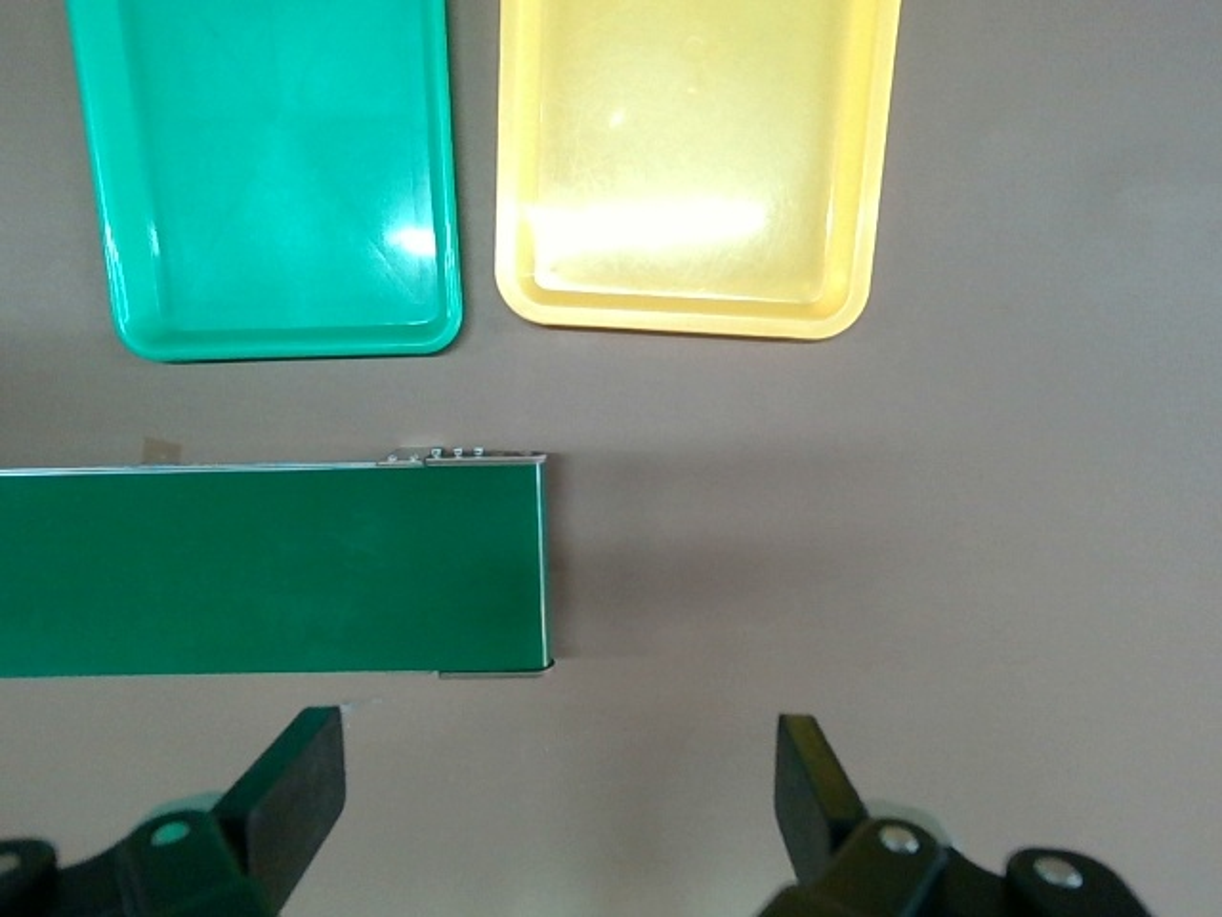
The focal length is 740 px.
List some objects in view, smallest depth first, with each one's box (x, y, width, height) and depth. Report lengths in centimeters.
- green plastic tray: [0, 457, 550, 219]; 51.7 cm
- yellow plastic tray: [496, 0, 403, 338]; 53.3 cm
- green plastic tray: [67, 0, 395, 361]; 53.5 cm

